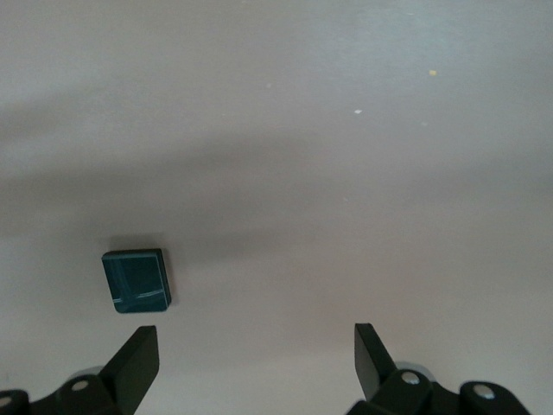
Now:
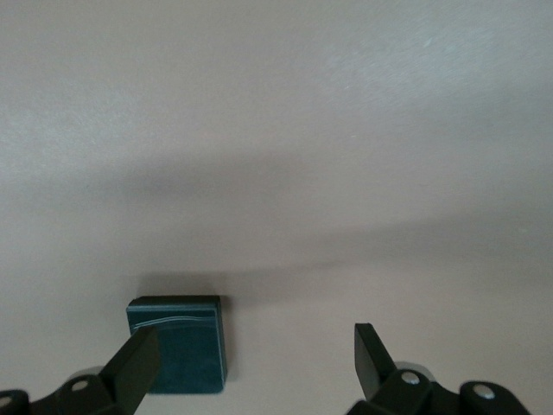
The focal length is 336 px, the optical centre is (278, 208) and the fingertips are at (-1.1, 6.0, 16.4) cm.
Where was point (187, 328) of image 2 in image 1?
[141, 269]
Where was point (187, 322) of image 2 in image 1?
[140, 264]
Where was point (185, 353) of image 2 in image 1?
[139, 285]
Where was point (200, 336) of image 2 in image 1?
[149, 274]
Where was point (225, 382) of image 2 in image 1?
[168, 304]
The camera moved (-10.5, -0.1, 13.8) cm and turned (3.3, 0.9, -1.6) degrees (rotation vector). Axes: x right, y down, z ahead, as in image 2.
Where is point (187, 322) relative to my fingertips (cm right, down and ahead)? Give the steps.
Same point in image 1: (140, 264)
Lens distortion: small
Corrected for the turn = (140, 264) rotated by (-3.3, -0.9, 1.6) degrees = (130, 281)
Shift in x = 130 - 187 = -57 px
Pixels from centre = 130 - 278 = -148 px
Depth = (focal length * move right - pixels from centre * move ahead) / shift = (336 * (-10.5) - (-148) * 13.8) / (-57) = (-3528 - (-2042.4)) / (-57) = -1485.6 / (-57) = 26.1 cm
Right of the camera = (x - centre x) * depth / focal length = (187 - 278) * 26.1 / 336 = -7.1 cm
Down from the camera = (y - centre y) * depth / focal length = (322 - 208) * 26.1 / 336 = 8.9 cm
From the fingertips = (right, down, depth) - fingertips = (-7.1, 8.9, 26.1) - (-1.1, 6.0, 16.4) = (-6.0, 2.9, 9.7) cm
Between the fingers? no
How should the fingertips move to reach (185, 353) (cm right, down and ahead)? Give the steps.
Same point in image 1: (139, 285)
Lens distortion: small
Corrected for the turn = (139, 285) rotated by (-3.3, -0.9, 1.6) degrees = (128, 302)
Shift in x = 128 - 185 = -57 px
Pixels from centre = 128 - 278 = -150 px
Depth = (focal length * move right - pixels from centre * move ahead) / shift = (336 * (-10.5) - (-150) * 13.8) / (-57) = (-3528 - (-2070)) / (-57) = -1458 / (-57) = 25.6 cm
Right of the camera = (x - centre x) * depth / focal length = (185 - 278) * 25.6 / 336 = -7.1 cm
Down from the camera = (y - centre y) * depth / focal length = (353 - 208) * 25.6 / 336 = 11.0 cm
From the fingertips = (right, down, depth) - fingertips = (-7.1, 11.0, 25.6) - (-1.1, 6.0, 16.4) = (-6.0, 5.0, 9.2) cm
Between the fingers? no
